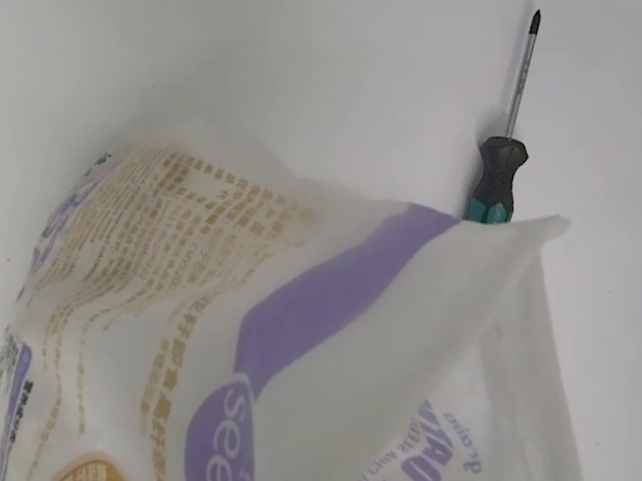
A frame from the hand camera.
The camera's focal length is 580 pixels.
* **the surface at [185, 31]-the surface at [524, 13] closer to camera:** the surface at [185, 31]
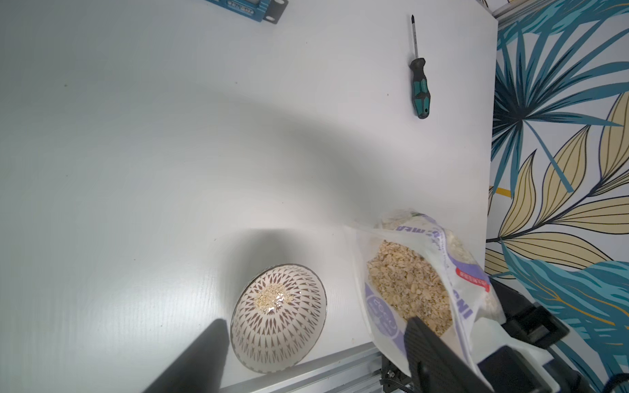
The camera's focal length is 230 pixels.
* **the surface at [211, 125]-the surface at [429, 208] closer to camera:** the surface at [211, 125]
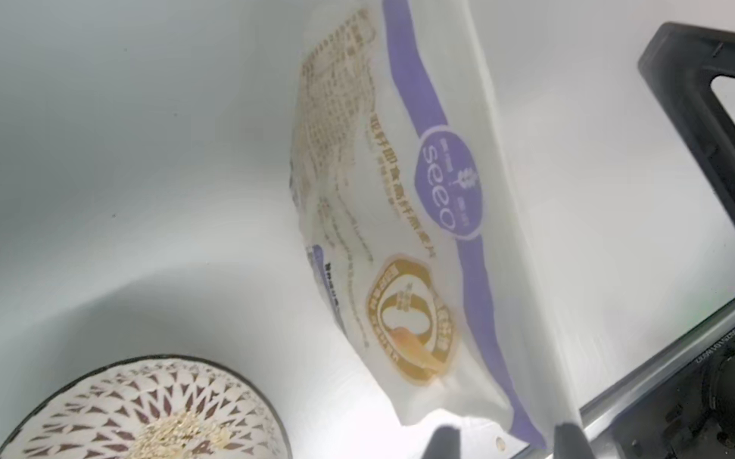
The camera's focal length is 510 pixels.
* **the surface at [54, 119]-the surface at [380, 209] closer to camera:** the surface at [380, 209]
